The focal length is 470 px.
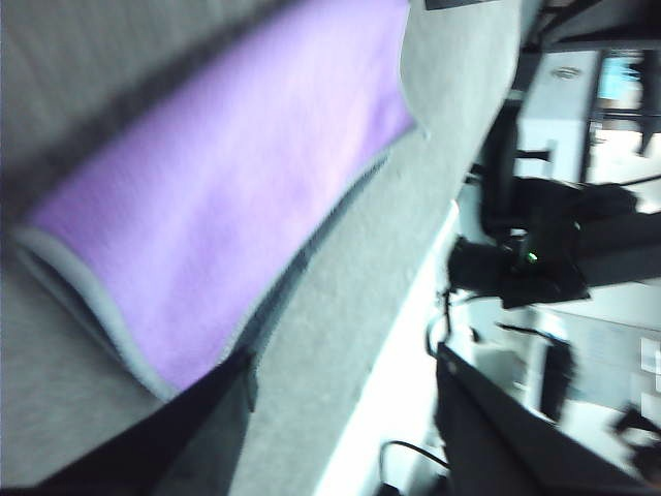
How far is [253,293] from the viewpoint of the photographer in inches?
8.60

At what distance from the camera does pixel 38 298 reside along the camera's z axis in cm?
14.3

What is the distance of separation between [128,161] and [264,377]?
0.15 m

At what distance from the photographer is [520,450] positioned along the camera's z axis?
77mm

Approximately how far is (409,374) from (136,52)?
0.40 metres

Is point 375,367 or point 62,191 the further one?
point 375,367

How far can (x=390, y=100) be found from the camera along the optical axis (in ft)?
1.04

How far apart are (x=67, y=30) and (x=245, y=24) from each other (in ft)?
0.26

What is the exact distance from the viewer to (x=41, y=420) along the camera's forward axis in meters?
0.15

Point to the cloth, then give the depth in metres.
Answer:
[228, 197], 0.188 metres

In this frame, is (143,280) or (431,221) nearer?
(143,280)

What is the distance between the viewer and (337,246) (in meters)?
0.31

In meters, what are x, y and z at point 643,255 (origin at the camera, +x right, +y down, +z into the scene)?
(0.293, 0.008, 0.460)

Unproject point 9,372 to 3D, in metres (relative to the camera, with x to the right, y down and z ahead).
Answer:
(-0.099, 0.037, 0.139)

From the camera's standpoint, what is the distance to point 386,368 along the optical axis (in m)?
0.42

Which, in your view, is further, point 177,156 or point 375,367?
point 375,367

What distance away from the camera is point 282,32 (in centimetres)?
20.4

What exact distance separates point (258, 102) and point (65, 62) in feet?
0.24
